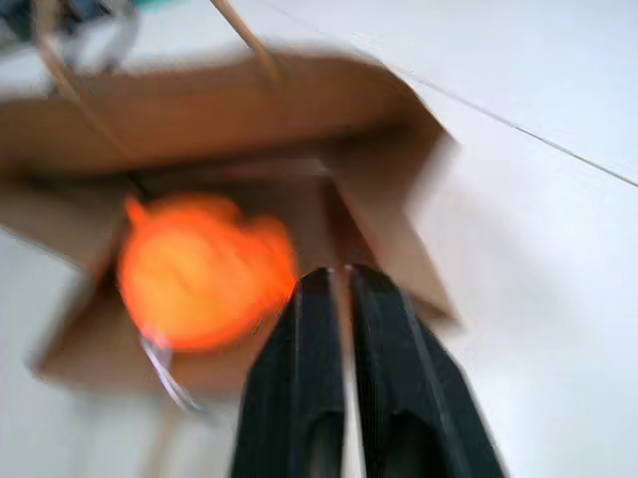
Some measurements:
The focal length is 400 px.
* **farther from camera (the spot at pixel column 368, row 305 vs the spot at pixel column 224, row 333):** The spot at pixel column 224, row 333
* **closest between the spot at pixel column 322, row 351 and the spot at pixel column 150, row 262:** The spot at pixel column 322, row 351
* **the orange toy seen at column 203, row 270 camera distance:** 173 mm
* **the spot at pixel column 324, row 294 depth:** 77 mm
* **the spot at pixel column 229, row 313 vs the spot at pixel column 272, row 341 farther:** The spot at pixel column 229, row 313
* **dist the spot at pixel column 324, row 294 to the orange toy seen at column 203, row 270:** 109 mm
